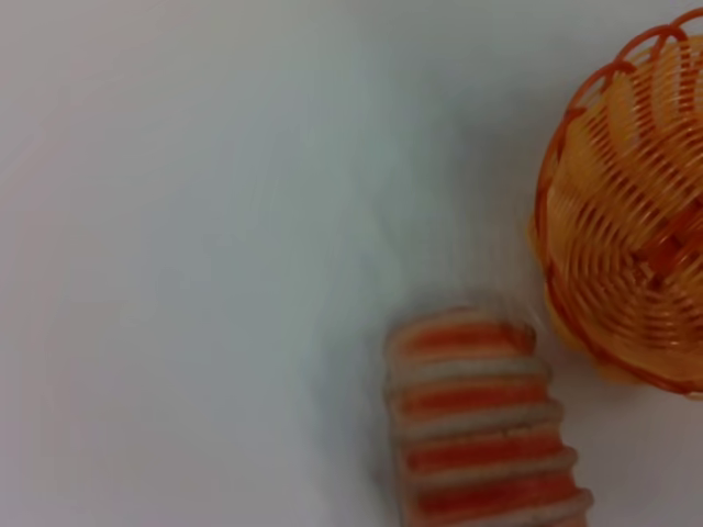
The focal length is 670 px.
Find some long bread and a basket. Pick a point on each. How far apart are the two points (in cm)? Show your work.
Long bread: at (478, 422), depth ≈ 20.7 cm
Basket: at (629, 248), depth ≈ 26.2 cm
Offset in the image plane ≈ 8.9 cm
Depth offset = 26.2 - 20.7 = 5.5 cm
Distance = √(offset in the image plane² + depth offset²) = √(8.9² + 5.5²) = 10.5 cm
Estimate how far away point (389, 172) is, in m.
0.279
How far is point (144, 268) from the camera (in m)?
0.249
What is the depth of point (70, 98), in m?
0.271
